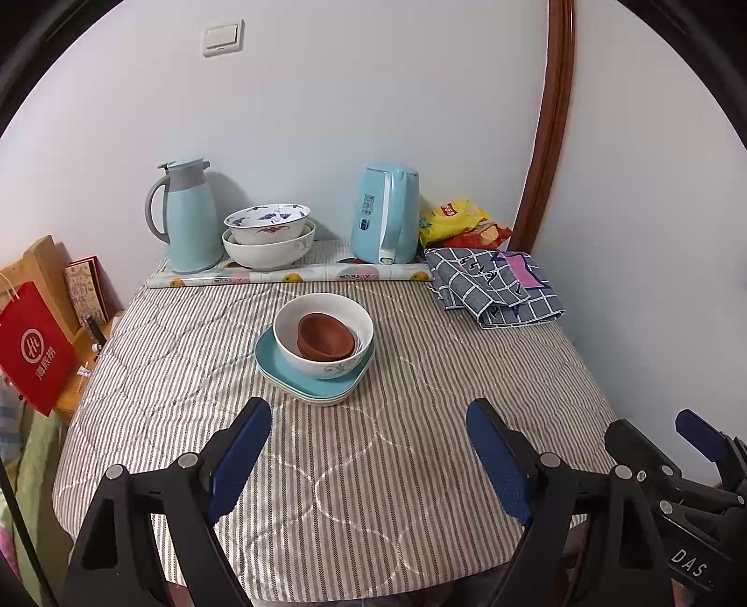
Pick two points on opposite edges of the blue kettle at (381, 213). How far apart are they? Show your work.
Real span ≈ 13.0 cm
Opposite edges: (355, 212), (419, 216)
Span in the image = √((419 - 355)² + (216 - 212)²) = 64 px
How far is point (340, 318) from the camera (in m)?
0.386
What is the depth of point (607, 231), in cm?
45.2
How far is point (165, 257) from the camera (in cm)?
58.4
